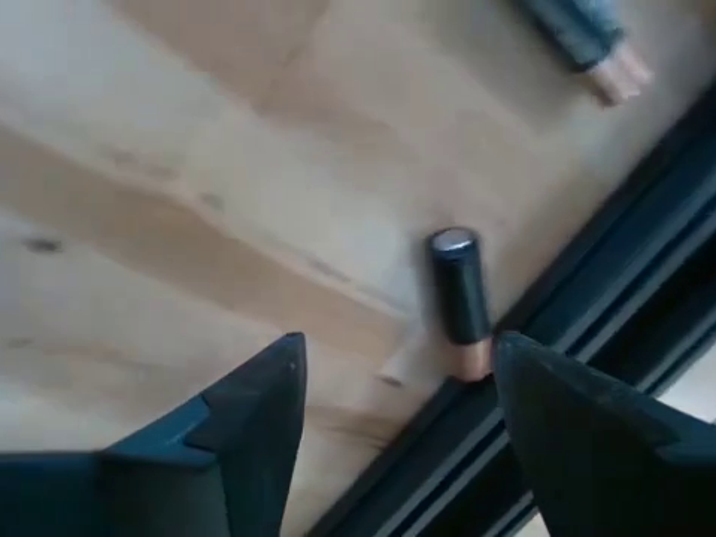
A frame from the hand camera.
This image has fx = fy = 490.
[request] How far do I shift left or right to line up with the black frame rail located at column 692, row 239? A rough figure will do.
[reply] 9 cm right
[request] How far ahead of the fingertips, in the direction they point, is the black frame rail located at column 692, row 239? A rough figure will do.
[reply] 4 cm
